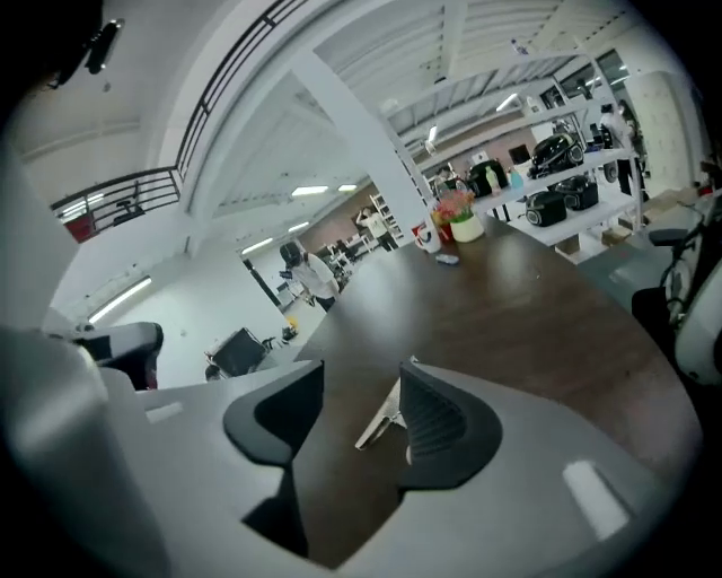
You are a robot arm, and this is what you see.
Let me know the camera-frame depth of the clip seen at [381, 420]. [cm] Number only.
22.8
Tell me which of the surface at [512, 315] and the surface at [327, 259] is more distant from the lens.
surface at [327, 259]
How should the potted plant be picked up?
Grip it gently around the pot rather than by the flowers, and keep it upright.
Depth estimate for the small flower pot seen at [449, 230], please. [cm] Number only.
65.2
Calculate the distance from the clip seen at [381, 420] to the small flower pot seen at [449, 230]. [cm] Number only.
70.2
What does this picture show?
A fisheye view past a gripper's black-tipped fingers shows a dark brown table with a potted plant and a few small items, in a large white indoor workspace with people and shelves in the background.
